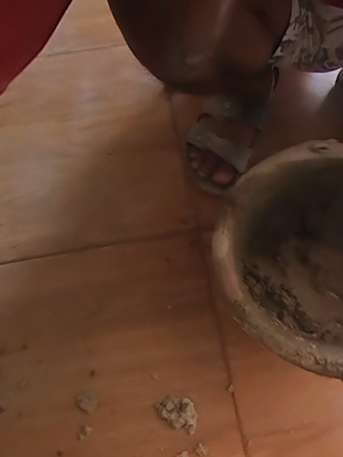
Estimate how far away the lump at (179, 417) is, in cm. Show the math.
Opposite edges: (156, 412), (196, 412)
Real size ≈ 5.2 cm
Apparent size = 196 − 156 = 40 px
Focal length ≈ 350 px
Depth = focal length × real size / apparent size = 350 × 5.2 / 40 = 45.5 cm
